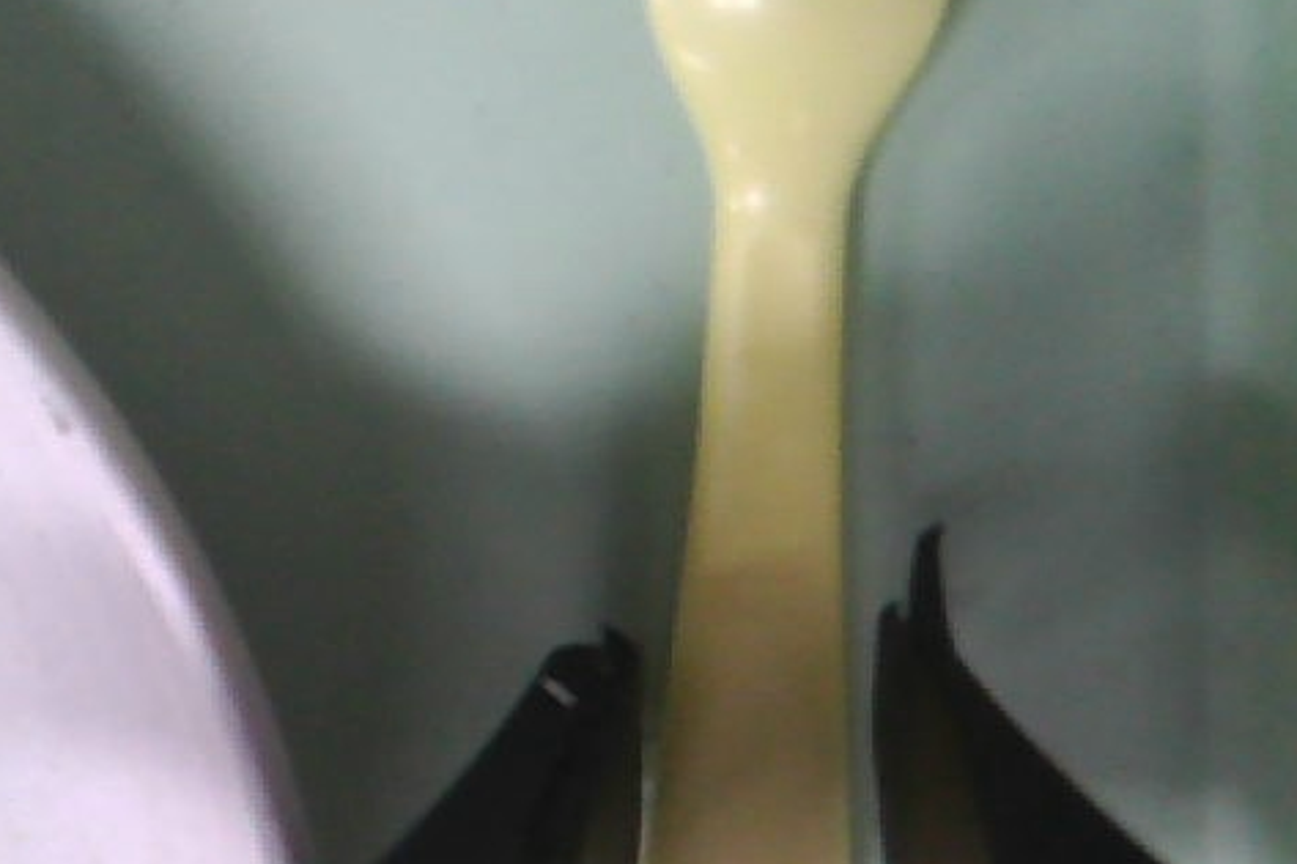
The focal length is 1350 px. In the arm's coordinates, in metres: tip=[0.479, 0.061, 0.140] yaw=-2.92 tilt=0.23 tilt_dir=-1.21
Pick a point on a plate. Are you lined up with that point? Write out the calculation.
Plate: pixel (78, 840)
Going straight down, the gripper lands at: (759, 716)
Offset right in the image: about -0.064 m
Offset up in the image: about -0.012 m
Image right, in the arm's axes = (cos(yaw), sin(yaw)) = (cos(-2.92), sin(-2.92)) = (-0.976, -0.220)
Image up, in the arm's axes = (-sin(yaw), cos(yaw)) = (0.220, -0.976)
Move = offset right * image right + offset up * image up = -0.064 * (-0.976, -0.220) + (-0.012) * (0.220, -0.976) = (0.060, 0.026) m
New position = tip + move = (0.479, 0.061) + (0.060, 0.026) = (0.539, 0.087) m
Distance to move = sqrt(0.060^2 + 0.026^2) = 0.065 m
Lined up (within 0.02 m)? 0.065 >= 0.02, so no
